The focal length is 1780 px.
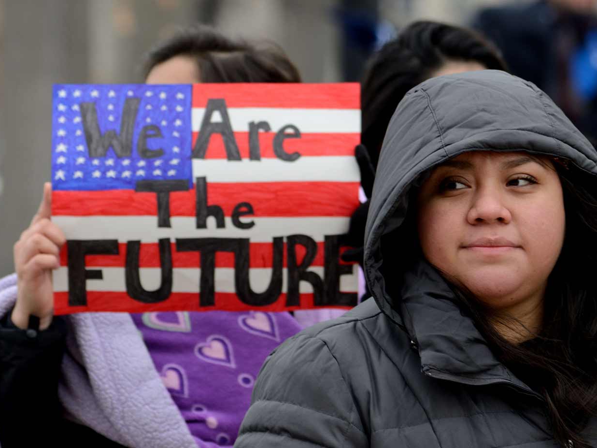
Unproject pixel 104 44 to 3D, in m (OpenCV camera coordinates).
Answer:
(-2.35, -2.16, 21.51)

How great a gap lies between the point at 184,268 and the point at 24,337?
433 mm

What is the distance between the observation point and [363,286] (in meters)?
5.08

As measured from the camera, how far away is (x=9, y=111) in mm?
12944

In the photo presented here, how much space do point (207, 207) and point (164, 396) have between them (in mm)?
487

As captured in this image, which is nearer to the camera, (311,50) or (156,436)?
(156,436)

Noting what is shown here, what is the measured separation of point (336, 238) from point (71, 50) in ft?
30.8

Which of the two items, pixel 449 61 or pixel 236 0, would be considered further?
pixel 236 0

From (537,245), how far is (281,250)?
1145mm

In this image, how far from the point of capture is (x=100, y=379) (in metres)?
4.41

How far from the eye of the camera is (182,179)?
4.53m

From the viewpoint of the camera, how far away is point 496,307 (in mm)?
3645

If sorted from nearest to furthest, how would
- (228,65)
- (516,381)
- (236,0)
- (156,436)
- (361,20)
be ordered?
(516,381) < (156,436) < (228,65) < (361,20) < (236,0)

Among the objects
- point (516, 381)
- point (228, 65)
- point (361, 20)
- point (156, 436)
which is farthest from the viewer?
point (361, 20)

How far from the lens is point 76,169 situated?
14.7 feet

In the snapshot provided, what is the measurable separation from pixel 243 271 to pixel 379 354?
1.06 m

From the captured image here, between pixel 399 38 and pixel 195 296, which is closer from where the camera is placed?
pixel 195 296

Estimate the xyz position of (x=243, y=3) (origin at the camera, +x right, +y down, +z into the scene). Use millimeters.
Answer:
(-741, -2958, 23862)

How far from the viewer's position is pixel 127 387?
4404 millimetres

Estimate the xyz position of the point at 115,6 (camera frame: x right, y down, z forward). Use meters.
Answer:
(-1.99, -2.37, 19.38)

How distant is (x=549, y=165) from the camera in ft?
11.7

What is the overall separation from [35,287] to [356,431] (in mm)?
1407

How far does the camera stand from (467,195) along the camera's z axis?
352 cm
